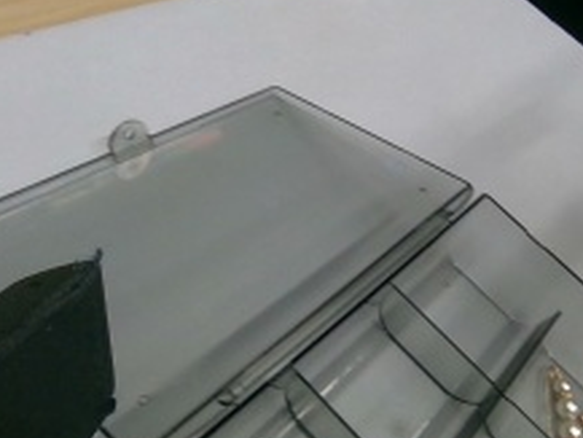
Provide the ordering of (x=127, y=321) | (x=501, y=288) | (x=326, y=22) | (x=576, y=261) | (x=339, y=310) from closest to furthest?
(x=339, y=310)
(x=127, y=321)
(x=501, y=288)
(x=576, y=261)
(x=326, y=22)

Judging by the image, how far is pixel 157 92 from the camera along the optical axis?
0.977ft

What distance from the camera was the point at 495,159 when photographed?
0.350m

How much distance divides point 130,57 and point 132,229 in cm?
10.7

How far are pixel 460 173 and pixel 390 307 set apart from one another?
0.126 m

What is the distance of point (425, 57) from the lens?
395 mm

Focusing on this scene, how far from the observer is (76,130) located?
0.268m

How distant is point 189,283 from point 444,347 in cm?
10.8

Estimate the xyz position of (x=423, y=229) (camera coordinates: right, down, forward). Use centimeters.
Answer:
(5.3, 0.4, 23.1)

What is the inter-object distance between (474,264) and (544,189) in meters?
0.098

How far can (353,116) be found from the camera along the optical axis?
0.333 m

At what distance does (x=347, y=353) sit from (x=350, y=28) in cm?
23.5

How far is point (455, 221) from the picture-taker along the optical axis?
0.786 ft

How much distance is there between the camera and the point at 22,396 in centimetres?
6.8

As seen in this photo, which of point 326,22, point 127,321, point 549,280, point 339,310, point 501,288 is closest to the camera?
point 339,310

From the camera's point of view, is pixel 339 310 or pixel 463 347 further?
pixel 463 347

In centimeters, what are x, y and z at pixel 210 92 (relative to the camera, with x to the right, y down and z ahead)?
(-4.1, -6.5, 31.0)

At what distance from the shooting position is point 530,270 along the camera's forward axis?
0.260m

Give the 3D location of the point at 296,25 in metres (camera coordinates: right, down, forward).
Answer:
(0.004, -0.121, 0.371)

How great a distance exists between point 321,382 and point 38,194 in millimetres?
135

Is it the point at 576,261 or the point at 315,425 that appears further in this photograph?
the point at 576,261

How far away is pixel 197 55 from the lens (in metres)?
0.324

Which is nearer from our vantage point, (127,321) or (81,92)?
(127,321)
